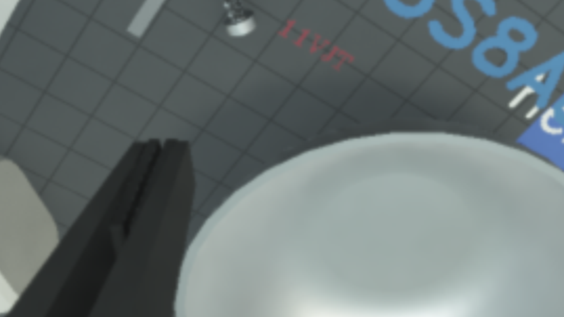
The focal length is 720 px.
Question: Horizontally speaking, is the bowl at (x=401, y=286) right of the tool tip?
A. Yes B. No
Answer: A. Yes

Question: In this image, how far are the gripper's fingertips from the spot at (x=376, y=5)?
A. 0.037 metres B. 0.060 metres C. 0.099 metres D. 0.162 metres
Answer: C. 0.099 metres

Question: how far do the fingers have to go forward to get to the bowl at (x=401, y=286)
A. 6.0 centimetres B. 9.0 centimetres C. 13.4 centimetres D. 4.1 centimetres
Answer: B. 9.0 centimetres

